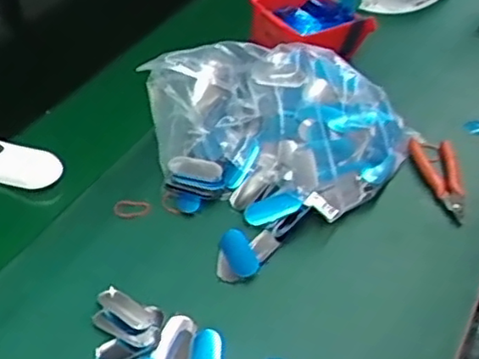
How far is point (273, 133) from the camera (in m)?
0.613
